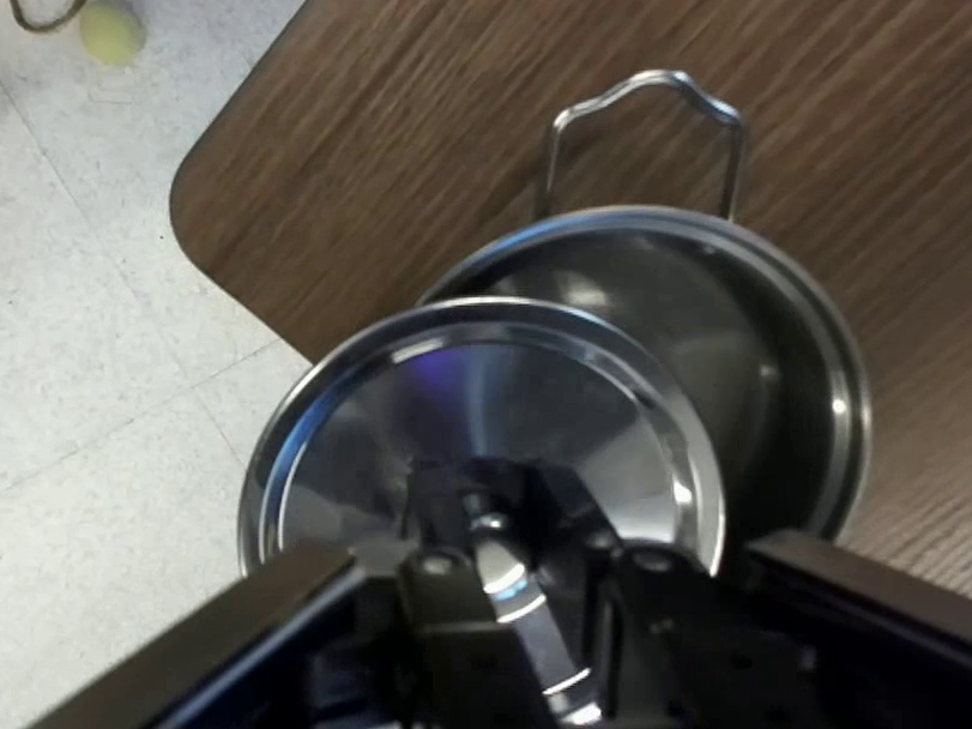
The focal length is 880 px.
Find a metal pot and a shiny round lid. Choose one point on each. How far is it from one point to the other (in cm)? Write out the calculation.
Metal pot: pixel (668, 271), depth: about 18.4 cm
Shiny round lid: pixel (486, 375), depth: about 17.4 cm
Gap across the image: about 4.6 cm
Depth gap = 18.4 - 17.4 = 1.0 cm
Distance = sqrt(gap across the image^2 + depth gap^2) = sqrt(4.6^2 + 1.0^2) = 4.7 cm
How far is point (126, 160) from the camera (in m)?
0.846
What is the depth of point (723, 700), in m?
0.090
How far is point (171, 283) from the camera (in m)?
0.877
